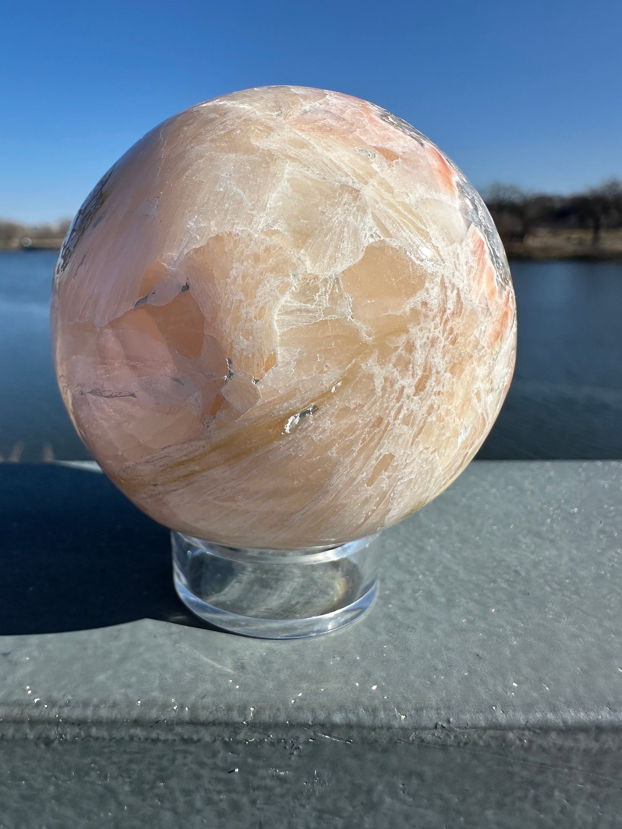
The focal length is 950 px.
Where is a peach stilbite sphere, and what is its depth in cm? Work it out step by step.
Position in the image: (284, 319)
Endpoints: (109, 475), (454, 166)
Apparent size = sqrt((454 - 109)^2 + (475 - 166)^2) = 463 px
Actual size ≈ 6.3 cm
Depth = focal length * actual size / apparent size = 950 * 6.3 / 463 = 12.9 cm
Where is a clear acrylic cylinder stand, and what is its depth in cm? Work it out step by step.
Position in the image: (275, 585)
Endpoints: (174, 580), (375, 590)
Apparent size = sqrt((375 - 174)^2 + (590 - 580)^2) = 201 px
Actual size ≈ 3.3 cm
Depth = focal length * actual size / apparent size = 950 * 3.3 / 201 = 15.6 cm
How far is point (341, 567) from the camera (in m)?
0.161
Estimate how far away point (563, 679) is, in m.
0.142
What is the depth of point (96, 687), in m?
0.137
